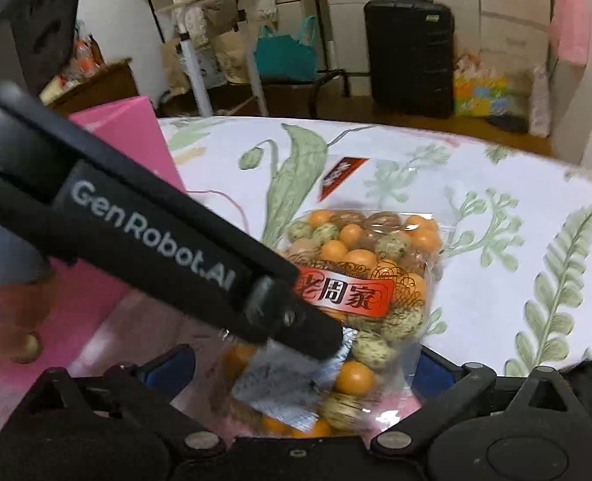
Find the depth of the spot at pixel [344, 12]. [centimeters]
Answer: 124 centimeters or so.
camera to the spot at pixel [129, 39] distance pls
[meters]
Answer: I'd say 1.37 meters.
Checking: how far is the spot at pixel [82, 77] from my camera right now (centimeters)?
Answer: Roughly 99 centimeters.
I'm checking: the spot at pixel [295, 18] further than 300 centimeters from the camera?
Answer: nope
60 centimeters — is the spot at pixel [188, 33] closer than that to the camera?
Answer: nope
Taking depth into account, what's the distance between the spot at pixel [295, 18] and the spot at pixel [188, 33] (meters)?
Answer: Around 0.89 meters, point to point.
